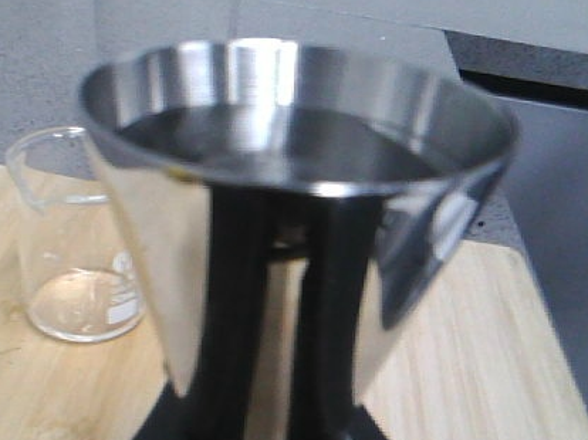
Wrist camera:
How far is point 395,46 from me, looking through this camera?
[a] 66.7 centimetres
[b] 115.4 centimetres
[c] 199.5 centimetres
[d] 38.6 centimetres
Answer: a
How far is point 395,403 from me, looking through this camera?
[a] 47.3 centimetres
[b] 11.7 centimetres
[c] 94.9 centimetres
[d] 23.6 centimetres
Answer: d
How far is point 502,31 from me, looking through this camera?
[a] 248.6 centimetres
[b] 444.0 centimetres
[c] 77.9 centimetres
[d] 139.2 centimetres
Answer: c
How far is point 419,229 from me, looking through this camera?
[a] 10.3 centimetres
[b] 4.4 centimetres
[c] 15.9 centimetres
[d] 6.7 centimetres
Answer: d
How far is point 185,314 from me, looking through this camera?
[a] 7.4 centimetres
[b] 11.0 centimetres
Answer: a
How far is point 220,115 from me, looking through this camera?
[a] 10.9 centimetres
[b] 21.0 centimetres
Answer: a
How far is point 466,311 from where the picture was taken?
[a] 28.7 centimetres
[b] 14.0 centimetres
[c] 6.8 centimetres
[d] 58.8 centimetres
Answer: a
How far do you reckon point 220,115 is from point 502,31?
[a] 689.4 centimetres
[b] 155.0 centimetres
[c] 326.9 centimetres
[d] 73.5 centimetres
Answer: d
